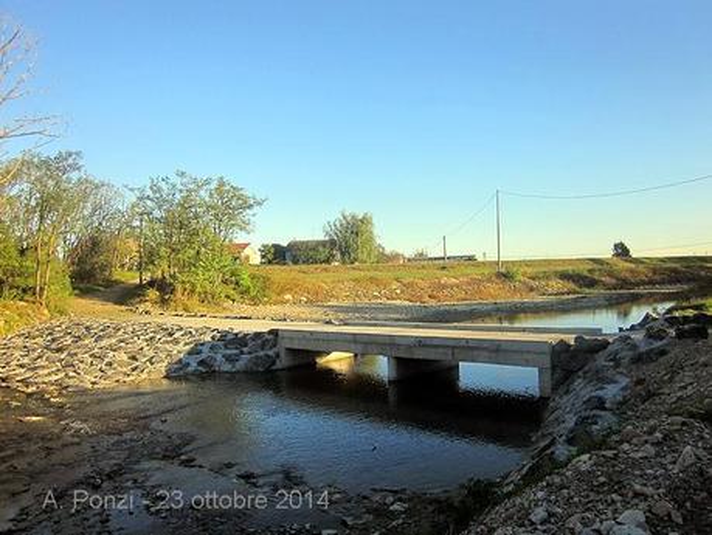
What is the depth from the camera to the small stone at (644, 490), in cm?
674.6
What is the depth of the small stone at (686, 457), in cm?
727.1
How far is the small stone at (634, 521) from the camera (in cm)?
627.7
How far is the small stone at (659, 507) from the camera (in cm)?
643.8
